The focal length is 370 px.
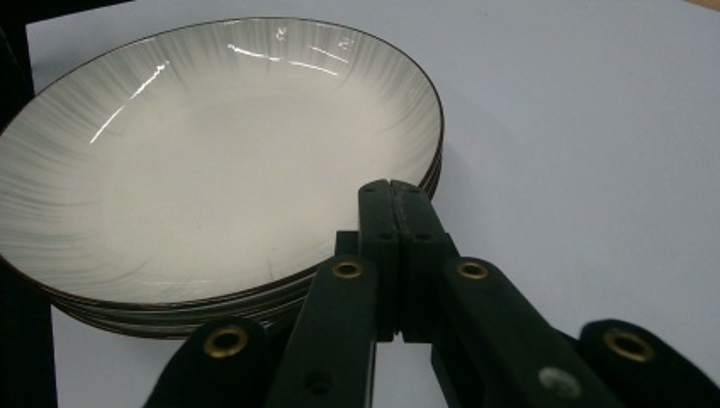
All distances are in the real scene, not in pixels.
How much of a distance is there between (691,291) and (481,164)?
0.330ft

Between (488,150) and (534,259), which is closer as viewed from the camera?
(534,259)

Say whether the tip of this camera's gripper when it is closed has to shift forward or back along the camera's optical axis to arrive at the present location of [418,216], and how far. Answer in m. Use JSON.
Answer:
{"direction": "back", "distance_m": 0.025}

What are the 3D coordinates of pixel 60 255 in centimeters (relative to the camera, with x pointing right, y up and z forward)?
(-11.2, -2.0, 13.8)

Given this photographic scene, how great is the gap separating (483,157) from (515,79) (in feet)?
0.279

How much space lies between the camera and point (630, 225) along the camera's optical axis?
16.7 centimetres

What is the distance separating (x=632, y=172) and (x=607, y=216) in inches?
1.51

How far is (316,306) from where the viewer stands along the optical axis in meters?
0.062

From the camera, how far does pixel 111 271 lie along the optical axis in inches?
5.68

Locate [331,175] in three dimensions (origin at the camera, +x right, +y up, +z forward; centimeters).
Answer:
(-1.4, 1.4, 18.5)

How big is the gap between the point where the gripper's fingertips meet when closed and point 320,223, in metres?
0.060

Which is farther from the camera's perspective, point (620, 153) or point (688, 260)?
point (620, 153)

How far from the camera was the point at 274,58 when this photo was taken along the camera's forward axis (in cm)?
22.2

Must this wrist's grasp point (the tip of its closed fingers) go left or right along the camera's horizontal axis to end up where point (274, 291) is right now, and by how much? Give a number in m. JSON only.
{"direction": "left", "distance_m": 0.031}

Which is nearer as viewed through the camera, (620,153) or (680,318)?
(680,318)

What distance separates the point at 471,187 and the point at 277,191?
9.6cm

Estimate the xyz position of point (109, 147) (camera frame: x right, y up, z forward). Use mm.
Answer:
(-129, 29, 190)

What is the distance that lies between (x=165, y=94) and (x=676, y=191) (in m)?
0.273

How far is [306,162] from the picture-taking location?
19.2 centimetres

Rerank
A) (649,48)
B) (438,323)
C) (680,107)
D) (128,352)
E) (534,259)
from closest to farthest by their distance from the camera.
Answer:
1. (438,323)
2. (128,352)
3. (534,259)
4. (680,107)
5. (649,48)

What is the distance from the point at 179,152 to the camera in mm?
196

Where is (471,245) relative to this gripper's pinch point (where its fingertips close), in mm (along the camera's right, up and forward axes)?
(40, -12, 50)

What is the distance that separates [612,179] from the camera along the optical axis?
0.186 meters

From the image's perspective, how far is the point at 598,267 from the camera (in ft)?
0.502

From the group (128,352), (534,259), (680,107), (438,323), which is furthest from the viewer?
(680,107)

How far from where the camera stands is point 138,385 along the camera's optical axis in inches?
5.06

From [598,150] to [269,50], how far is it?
7.71 inches
